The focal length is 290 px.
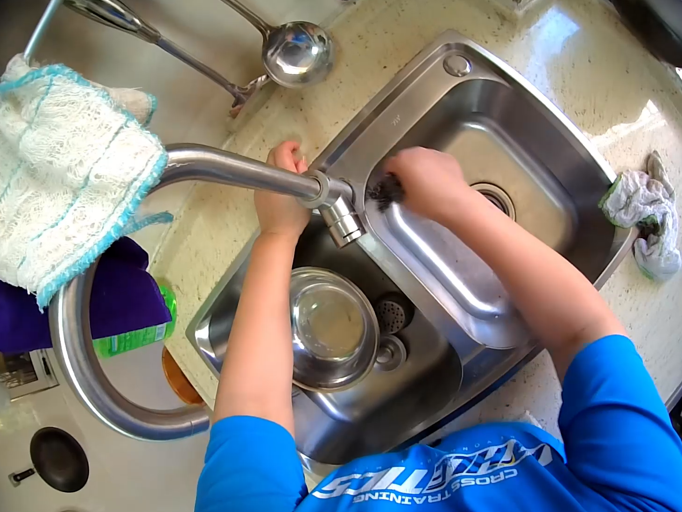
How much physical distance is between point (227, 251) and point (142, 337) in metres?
0.228

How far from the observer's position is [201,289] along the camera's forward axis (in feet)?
1.501

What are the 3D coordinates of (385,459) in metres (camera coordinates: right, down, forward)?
(0.045, 0.203, 0.233)

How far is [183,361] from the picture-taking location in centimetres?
49.2

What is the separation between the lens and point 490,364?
321 millimetres

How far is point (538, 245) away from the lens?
0.231 metres

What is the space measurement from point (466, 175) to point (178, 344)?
625 mm

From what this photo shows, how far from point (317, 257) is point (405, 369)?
0.894ft

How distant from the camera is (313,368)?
524 mm

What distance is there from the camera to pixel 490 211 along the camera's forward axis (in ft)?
0.832

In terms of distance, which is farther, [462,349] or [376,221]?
[376,221]

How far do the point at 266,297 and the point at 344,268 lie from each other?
0.271 m

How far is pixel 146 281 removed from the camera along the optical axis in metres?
0.194

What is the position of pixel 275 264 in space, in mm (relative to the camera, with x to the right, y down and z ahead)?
(-74, 10, 317)

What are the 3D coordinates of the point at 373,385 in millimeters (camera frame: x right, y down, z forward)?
(64, 253, 519)

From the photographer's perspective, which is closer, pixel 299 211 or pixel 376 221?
pixel 299 211

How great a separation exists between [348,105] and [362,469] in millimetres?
434

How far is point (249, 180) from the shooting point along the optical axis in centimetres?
19.1

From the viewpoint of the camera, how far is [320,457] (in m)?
0.389

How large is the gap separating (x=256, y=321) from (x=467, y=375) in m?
0.275
